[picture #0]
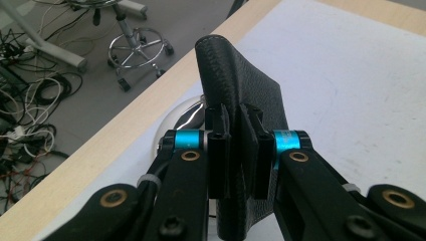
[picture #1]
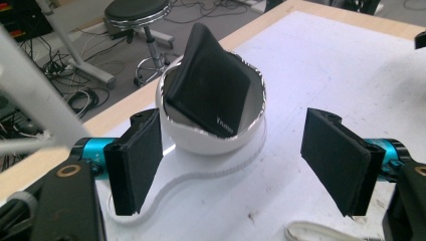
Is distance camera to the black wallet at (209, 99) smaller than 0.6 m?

Yes

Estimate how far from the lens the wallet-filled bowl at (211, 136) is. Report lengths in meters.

0.23

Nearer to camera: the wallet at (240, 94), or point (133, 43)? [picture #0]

wallet at (240, 94)

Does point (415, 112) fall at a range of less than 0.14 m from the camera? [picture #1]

No

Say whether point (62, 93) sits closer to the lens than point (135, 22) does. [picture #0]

Yes

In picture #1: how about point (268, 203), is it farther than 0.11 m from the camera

Yes

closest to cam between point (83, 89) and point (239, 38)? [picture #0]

point (239, 38)

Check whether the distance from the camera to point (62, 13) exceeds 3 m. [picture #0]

No

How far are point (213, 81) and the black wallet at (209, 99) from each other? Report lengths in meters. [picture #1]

0.02

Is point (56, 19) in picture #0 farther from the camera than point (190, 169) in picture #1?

Yes

